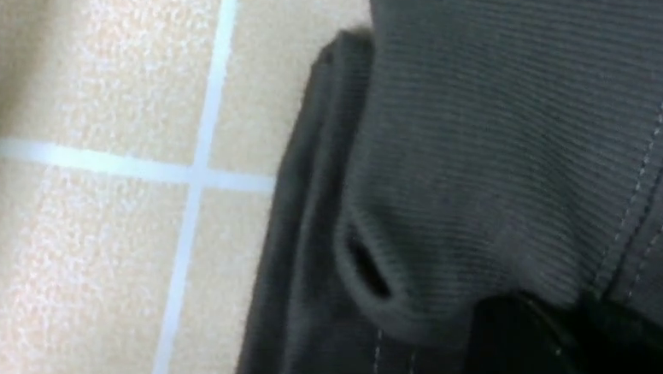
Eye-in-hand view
Operator: Find the distance between pixel <484, 120> and the camera.
Robot: 108 mm
Operator: Please tell me the depth of pixel <453, 96> as seen from the camera.
Robot: 107 mm
Operator: Looking at this photo, what's the depth of pixel <465, 136>?
Robot: 107 mm
Operator: Distance from camera to pixel <596, 244>: does it exceed 60 mm?
Robot: yes
Operator: What's the z-distance of pixel <253, 80> from the camera?
Robot: 102 mm
